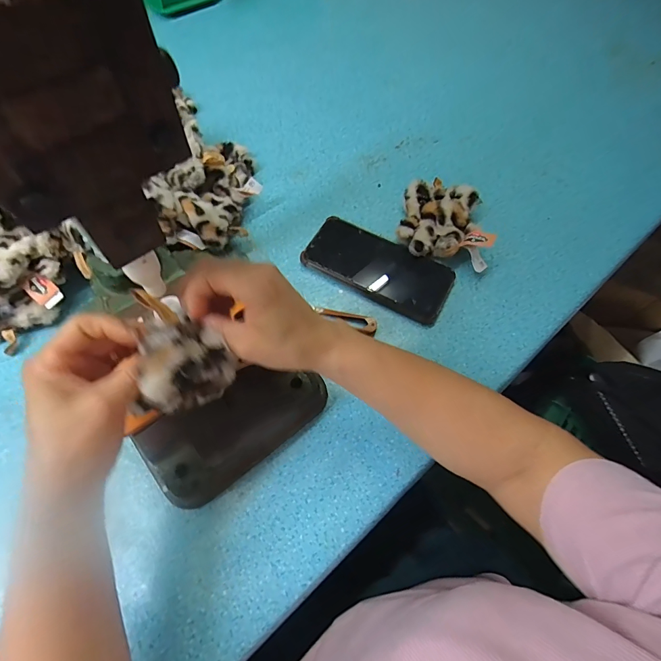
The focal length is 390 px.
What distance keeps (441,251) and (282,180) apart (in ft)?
0.75

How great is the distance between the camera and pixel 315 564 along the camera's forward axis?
0.32 metres

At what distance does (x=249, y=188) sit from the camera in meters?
0.46

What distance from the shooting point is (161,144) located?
0.17m

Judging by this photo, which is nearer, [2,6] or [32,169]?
[2,6]

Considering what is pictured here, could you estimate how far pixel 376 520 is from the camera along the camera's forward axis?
337mm

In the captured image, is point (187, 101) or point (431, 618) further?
point (187, 101)

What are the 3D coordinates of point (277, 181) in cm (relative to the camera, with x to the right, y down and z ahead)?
(-7.0, -19.7, 50.9)

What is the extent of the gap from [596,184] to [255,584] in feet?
2.12

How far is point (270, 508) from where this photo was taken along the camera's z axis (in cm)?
33.3

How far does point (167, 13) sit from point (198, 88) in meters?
0.20

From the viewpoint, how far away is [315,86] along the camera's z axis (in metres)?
0.60

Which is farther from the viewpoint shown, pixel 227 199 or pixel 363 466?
pixel 227 199

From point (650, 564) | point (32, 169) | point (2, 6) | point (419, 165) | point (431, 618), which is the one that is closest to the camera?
point (2, 6)

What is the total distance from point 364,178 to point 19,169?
1.429ft

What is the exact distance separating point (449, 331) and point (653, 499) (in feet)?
0.74

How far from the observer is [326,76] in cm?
60.9

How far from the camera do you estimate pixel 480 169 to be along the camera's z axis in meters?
0.53

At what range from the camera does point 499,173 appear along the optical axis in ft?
1.73

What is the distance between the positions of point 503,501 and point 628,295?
82.9 cm

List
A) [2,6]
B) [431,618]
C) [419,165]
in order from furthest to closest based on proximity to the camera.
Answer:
[419,165] → [431,618] → [2,6]

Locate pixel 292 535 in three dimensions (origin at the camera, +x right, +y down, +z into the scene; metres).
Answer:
(-0.032, 0.173, 0.325)

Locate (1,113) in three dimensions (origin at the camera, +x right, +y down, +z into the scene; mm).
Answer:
(-107, -70, 125)
